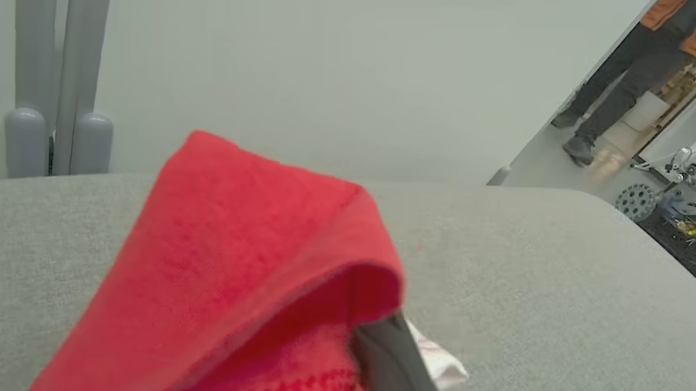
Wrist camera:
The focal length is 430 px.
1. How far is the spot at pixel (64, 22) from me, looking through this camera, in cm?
About 40.1 centimeters.
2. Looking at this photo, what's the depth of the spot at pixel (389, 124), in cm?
About 63.0 centimeters.
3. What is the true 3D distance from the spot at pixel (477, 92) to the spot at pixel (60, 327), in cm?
About 61.9 centimeters.
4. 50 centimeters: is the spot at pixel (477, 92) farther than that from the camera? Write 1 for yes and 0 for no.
1
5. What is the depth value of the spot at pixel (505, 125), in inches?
About 29.9 inches.
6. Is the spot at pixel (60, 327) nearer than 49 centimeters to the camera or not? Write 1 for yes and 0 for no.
1
